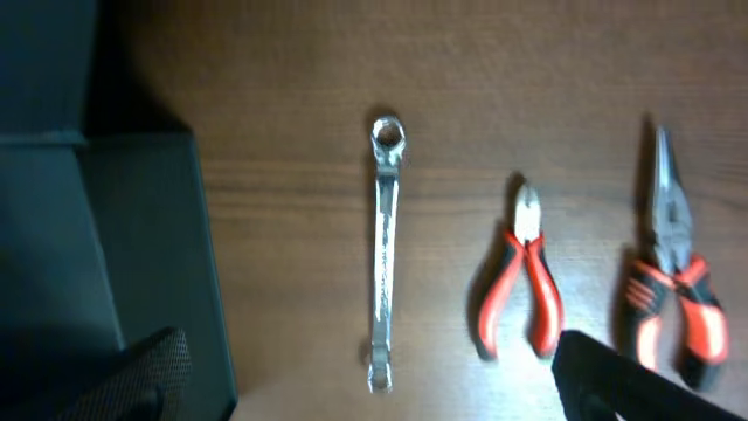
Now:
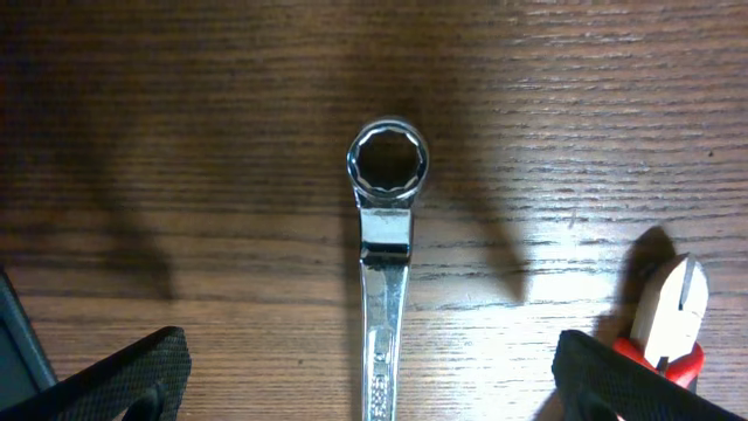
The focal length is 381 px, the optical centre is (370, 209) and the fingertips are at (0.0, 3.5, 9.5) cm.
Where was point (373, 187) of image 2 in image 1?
[381, 146]
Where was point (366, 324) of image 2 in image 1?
[378, 212]
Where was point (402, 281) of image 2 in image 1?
[394, 192]
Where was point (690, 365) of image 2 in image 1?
[539, 244]
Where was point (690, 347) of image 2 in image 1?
[538, 233]
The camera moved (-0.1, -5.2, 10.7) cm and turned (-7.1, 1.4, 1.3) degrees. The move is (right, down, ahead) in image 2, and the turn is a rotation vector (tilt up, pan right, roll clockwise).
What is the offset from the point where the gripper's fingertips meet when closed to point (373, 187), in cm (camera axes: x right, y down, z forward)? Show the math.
Same point in image 1: (381, 146)
Lens distortion: small
Without the rotation = (381, 146) rotated by (7.1, -1.4, -1.3) degrees = (370, 96)
Shift in y = 96 - 187 = -91 px
Pixels from centre = 96 - 209 = -113 px
Depth = (focal length · move down - pixels from centre · move ahead) / shift = (381 · (-5.2) - (-113) · 10.7) / (-91) = (-1981.2 - (-1209.1)) / (-91) = -772.1 / (-91) = 8.5 cm
Right of the camera = (x - centre x) · depth / focal length = (373 - 370) · 8.5 / 381 = 0.1 cm
Down from the camera = (y - centre y) · depth / focal length = (187 - 209) · 8.5 / 381 = -0.5 cm
From the fingertips = (right, down, depth) - fingertips = (0.1, -0.5, 8.5) - (0.0, 3.5, 9.5) = (0.1, -4.0, -1.0) cm
Would the fingertips close on that exact spot? no
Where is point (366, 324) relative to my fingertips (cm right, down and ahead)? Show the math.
Same point in image 1: (378, 212)
Lens distortion: small
Without the rotation = (378, 212) rotated by (7.1, -1.4, -1.3) degrees = (368, 165)
Shift in y = 165 - 324 = -159 px
Pixels from centre = 165 - 209 = -44 px
Depth = (focal length · move down - pixels from centre · move ahead) / shift = (381 · (-5.2) - (-44) · 10.7) / (-159) = (-1981.2 - (-470.8)) / (-159) = -1510.4 / (-159) = 9.5 cm
Right of the camera = (x - centre x) · depth / focal length = (366 - 370) · 9.5 / 381 = -0.1 cm
Down from the camera = (y - centre y) · depth / focal length = (324 - 209) · 9.5 / 381 = 2.9 cm
From the fingertips = (right, down, depth) - fingertips = (-0.1, 2.9, 9.5) - (0.0, 3.5, 9.5) = (-0.1, -0.6, 0.0) cm
Would the fingertips close on that exact spot? yes
